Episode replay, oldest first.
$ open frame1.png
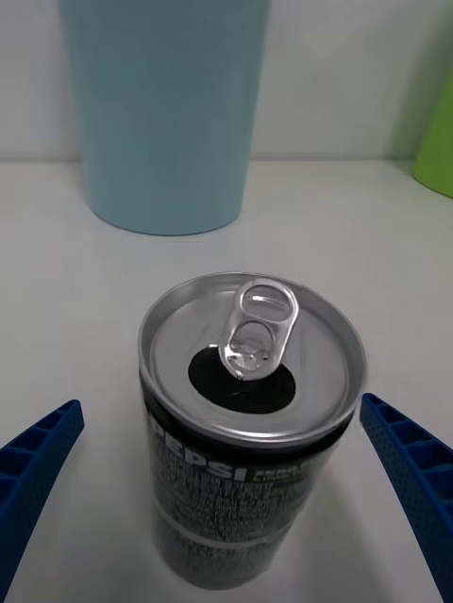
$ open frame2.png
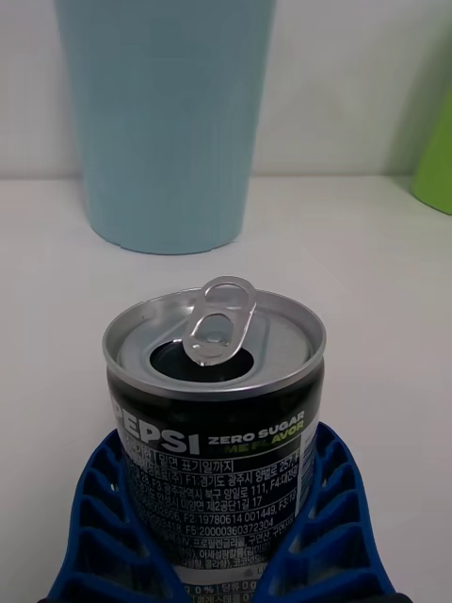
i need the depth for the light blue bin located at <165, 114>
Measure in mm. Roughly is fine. About 244 millimeters
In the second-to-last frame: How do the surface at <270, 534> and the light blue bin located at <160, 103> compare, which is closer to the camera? The surface at <270, 534>
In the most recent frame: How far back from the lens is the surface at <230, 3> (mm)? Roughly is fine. About 215 millimeters
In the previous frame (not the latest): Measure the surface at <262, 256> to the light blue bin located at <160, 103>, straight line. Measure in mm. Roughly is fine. About 131 millimeters
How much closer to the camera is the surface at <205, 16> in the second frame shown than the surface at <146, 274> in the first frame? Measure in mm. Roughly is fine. 52 millimeters
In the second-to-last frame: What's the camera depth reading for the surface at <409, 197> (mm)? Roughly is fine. About 428 millimeters
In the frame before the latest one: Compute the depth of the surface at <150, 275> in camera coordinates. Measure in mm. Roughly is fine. About 265 millimeters
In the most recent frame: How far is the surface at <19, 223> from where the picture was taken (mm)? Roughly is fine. About 342 millimeters
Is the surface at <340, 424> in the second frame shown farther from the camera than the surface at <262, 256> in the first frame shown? No
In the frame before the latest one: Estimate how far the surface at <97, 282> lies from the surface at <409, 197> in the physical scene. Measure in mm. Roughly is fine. About 365 millimeters
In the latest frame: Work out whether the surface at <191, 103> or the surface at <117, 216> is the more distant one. The surface at <117, 216>
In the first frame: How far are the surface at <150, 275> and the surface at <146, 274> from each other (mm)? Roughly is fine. About 4 millimeters
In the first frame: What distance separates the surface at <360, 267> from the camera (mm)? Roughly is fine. About 295 millimeters
